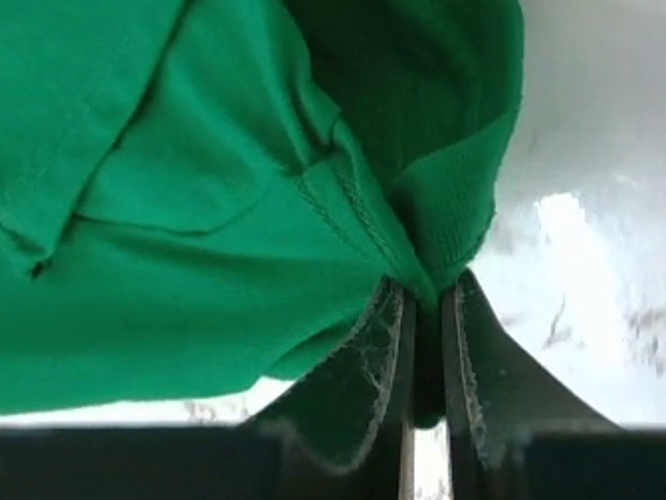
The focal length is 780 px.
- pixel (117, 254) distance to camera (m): 0.243
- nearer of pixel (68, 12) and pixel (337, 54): pixel (337, 54)
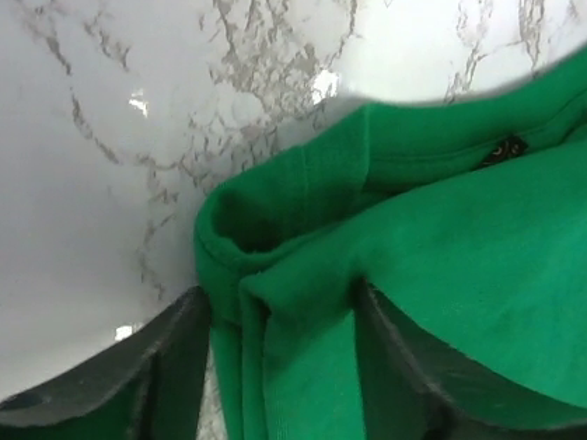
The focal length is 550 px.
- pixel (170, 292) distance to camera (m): 0.146
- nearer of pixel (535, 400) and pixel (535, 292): pixel (535, 400)
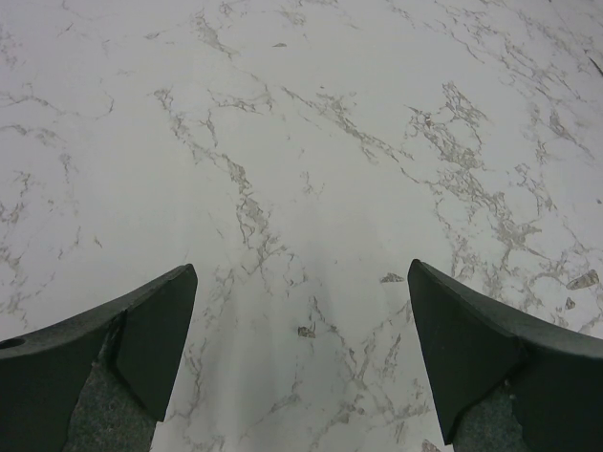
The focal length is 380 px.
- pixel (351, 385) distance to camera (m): 0.197
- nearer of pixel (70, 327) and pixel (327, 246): pixel (70, 327)
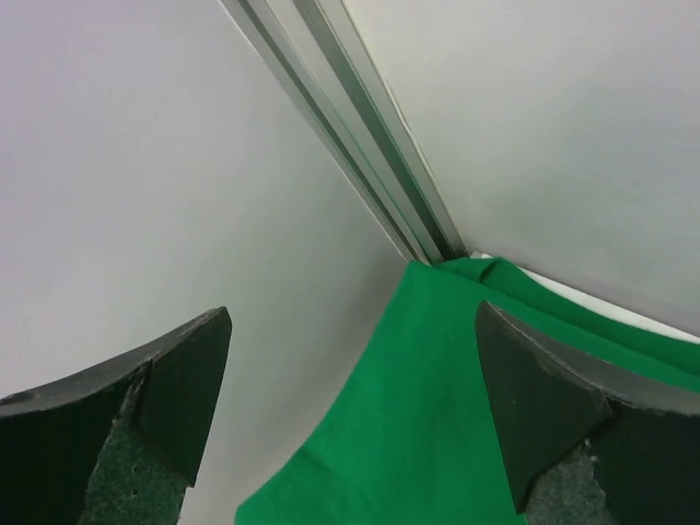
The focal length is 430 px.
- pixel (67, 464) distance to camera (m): 0.066
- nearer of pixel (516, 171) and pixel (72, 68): pixel (72, 68)
